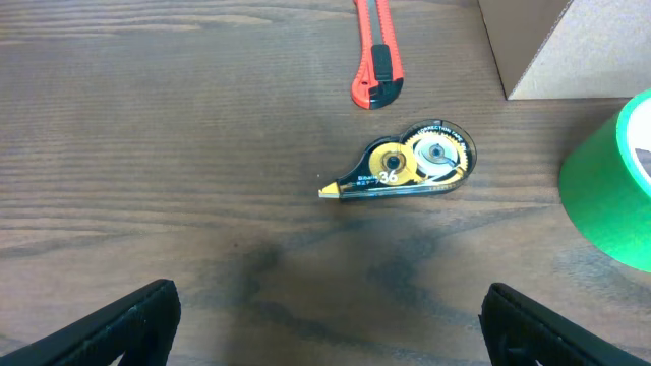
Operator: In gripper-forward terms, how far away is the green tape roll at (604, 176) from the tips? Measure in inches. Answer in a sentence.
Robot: Depth-wise, along the approach, the green tape roll at (604, 176) lies in front of the fingers by 3.2 in.
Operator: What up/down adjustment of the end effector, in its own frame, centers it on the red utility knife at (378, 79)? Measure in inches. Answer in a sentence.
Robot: The gripper's vertical error to the red utility knife at (378, 79), expressed in its own frame, is 1.3 in up.
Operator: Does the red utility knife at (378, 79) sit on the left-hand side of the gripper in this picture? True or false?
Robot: False
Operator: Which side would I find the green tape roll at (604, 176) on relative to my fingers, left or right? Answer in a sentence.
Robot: Aligning the TCP with the green tape roll at (604, 176) requires a shift to the right.
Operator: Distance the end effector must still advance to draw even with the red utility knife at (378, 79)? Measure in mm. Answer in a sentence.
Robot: The remaining forward travel before the fingers are even with the red utility knife at (378, 79) is 184 mm.
